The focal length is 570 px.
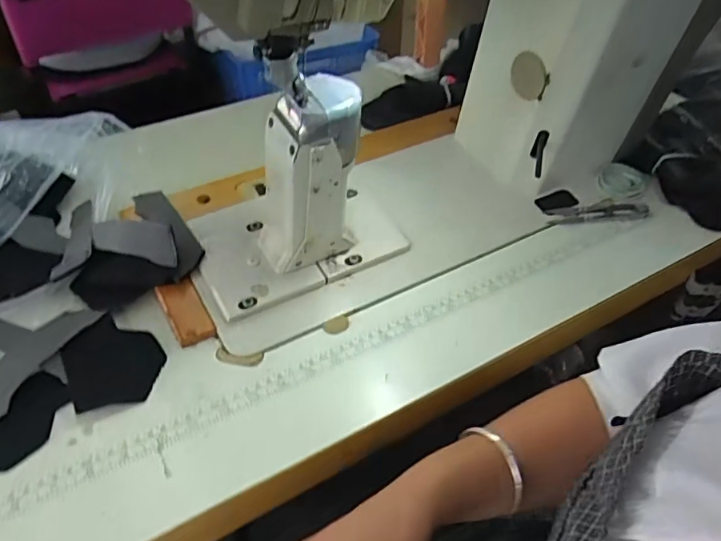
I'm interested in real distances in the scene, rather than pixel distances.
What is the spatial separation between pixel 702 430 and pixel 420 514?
167mm

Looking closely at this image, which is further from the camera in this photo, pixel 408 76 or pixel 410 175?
pixel 408 76

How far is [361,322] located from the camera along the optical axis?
0.523 metres

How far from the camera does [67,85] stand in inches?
59.37

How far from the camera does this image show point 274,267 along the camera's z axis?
541 mm

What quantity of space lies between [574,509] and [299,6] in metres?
0.329

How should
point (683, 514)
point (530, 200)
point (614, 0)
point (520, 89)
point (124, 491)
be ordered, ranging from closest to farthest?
1. point (683, 514)
2. point (124, 491)
3. point (614, 0)
4. point (520, 89)
5. point (530, 200)

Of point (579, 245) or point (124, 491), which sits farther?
point (579, 245)

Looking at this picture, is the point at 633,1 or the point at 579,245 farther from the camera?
the point at 579,245

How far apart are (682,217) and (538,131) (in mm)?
199

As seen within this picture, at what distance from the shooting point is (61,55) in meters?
1.422

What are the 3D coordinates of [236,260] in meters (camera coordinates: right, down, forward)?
(-0.121, -0.010, 0.553)

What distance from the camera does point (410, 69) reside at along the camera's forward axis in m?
0.852

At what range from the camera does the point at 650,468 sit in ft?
0.961

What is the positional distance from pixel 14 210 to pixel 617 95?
61.1cm

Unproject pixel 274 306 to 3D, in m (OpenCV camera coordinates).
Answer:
(-0.080, 0.033, 0.528)

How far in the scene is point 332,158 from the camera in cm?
46.1

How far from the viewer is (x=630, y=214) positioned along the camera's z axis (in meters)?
0.641

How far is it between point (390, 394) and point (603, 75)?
14.36 inches

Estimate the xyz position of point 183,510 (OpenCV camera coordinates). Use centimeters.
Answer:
(-12.2, 16.6, 39.3)

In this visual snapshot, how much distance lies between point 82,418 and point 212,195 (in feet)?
0.877

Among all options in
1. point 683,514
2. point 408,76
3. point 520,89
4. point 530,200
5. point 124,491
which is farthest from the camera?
point 408,76

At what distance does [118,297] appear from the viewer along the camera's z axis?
1.725 ft
